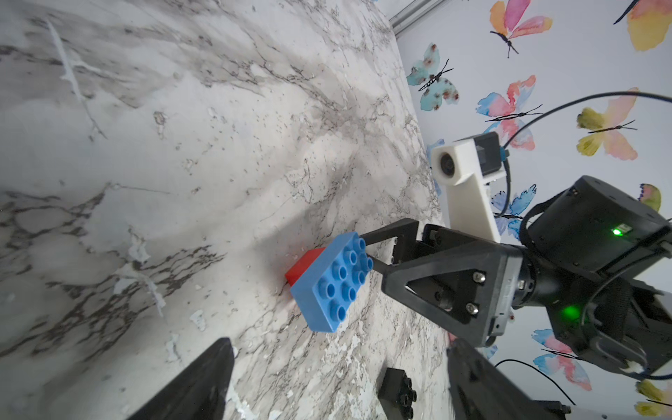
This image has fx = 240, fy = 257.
Which object lies further away from the lens, the surface at (455, 119) or the blue lego brick at pixel (333, 282)? Answer in JSON. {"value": "surface at (455, 119)"}
Work out how far the surface at (241, 336) is from the camera's viewpoint. Report lengths in m. Answer in JSON. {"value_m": 0.136}
Identify whichever of the surface at (230, 190) and the surface at (424, 67) lies farther from the camera. Answer in JSON. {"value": "surface at (424, 67)"}
Seen from the camera, which is farther off, the surface at (74, 227) or the surface at (252, 320)? Answer in JSON. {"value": "surface at (252, 320)"}
At what distance from the camera does the surface at (550, 257) appear (m)? Answer in JSON. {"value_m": 0.176}
